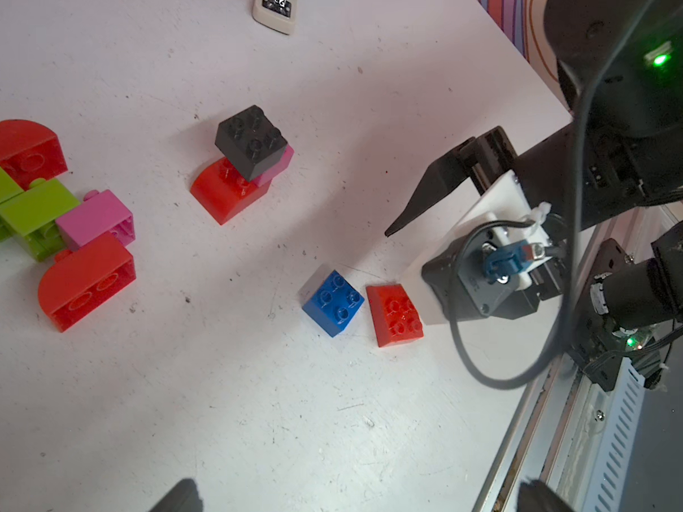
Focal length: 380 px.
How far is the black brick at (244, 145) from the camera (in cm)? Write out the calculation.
True size ≈ 3.7 cm
Edges: (228, 160), (271, 123)
Size in pixels = √((271 - 228)² + (160 - 123)²) = 57 px
Depth = focal length · true size / size in pixels = 380 · 3.7 / 57 = 24.7 cm
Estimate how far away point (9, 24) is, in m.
0.253
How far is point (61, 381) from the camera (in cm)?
20.2
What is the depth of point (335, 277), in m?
0.284
